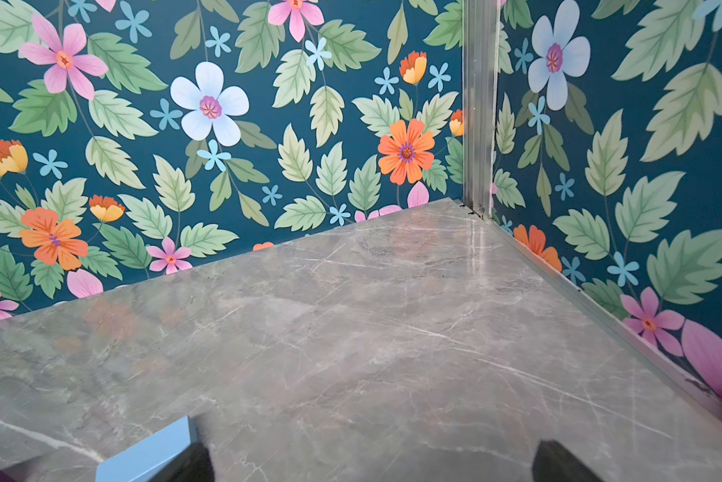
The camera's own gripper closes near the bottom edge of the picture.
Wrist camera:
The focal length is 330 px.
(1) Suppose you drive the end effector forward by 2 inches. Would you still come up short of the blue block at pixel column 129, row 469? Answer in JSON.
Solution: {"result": true}
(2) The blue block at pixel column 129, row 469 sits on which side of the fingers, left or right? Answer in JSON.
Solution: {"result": "left"}
